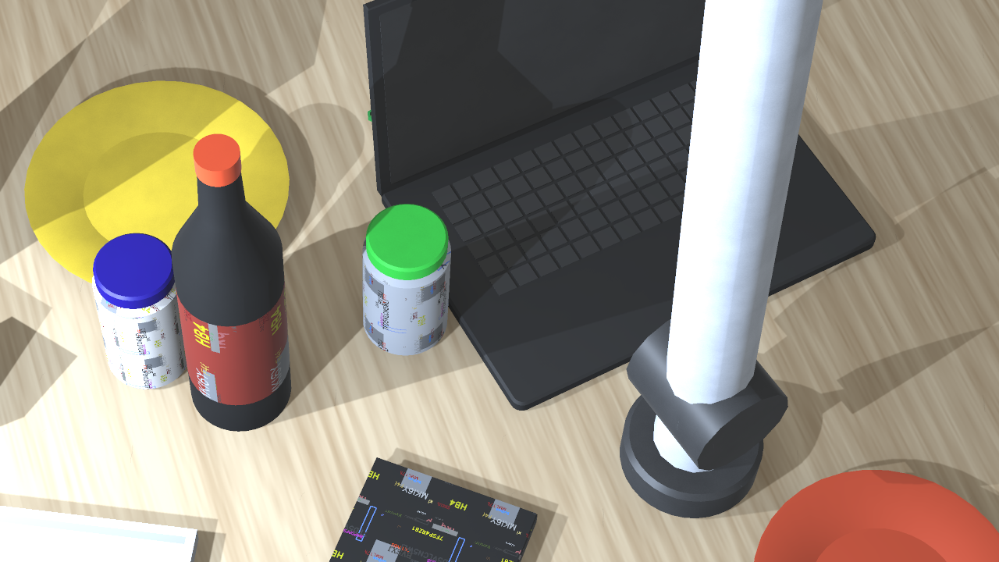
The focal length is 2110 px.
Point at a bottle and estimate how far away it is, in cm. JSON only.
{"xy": [231, 297], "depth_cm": 142.9}
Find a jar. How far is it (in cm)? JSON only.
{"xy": [406, 279], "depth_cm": 153.6}
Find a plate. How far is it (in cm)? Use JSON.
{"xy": [141, 167], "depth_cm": 170.7}
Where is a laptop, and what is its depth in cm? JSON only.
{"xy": [563, 172], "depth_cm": 171.4}
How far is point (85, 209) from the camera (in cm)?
168.2
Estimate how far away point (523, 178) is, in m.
1.71
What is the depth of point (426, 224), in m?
1.55
